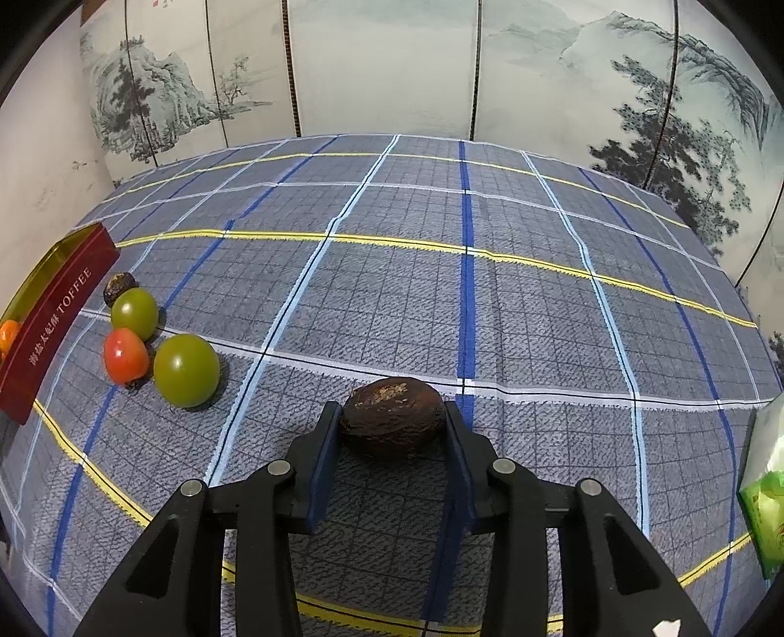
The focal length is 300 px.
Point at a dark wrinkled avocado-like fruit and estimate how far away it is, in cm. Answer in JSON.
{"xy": [390, 419], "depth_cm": 10.1}
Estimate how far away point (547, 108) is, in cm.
51.4
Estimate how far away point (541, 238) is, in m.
0.22
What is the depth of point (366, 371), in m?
0.15
